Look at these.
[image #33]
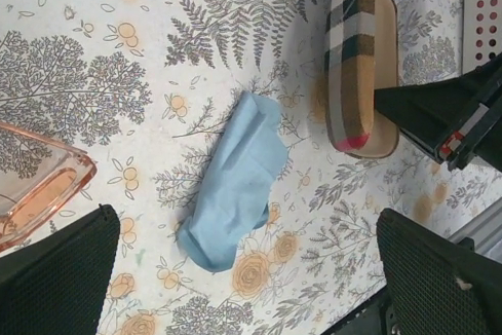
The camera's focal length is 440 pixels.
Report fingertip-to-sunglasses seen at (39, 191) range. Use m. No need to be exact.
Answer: 0.17
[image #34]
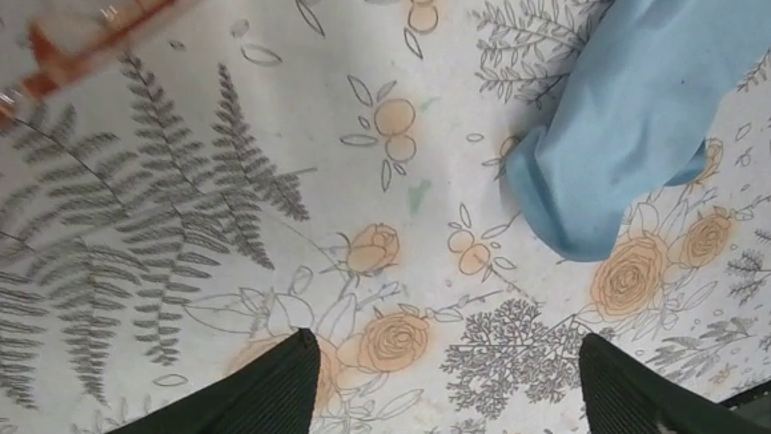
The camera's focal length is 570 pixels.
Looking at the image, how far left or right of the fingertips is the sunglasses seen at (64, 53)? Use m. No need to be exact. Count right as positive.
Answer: -0.09
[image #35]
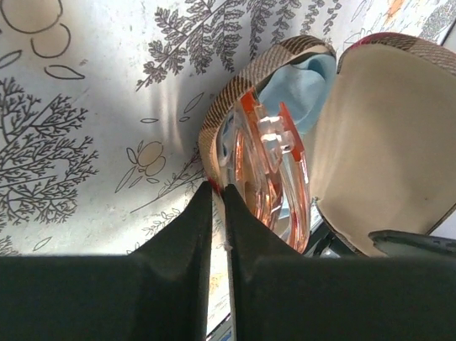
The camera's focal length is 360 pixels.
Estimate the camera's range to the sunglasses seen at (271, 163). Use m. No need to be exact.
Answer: 0.13
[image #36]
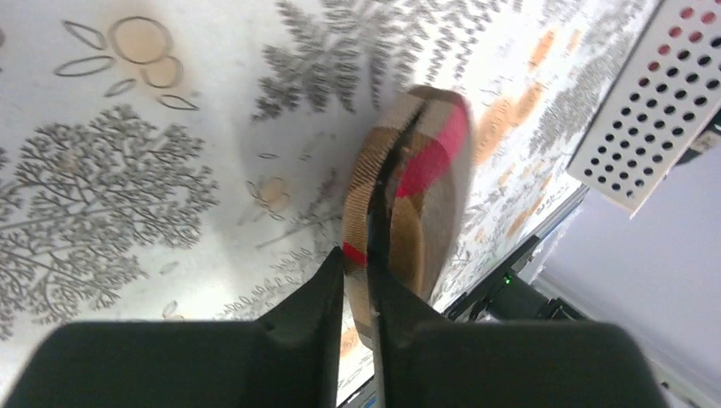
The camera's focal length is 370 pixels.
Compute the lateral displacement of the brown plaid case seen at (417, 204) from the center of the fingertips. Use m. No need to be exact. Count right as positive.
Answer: +0.02
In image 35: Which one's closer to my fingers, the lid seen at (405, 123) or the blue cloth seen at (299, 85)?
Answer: blue cloth
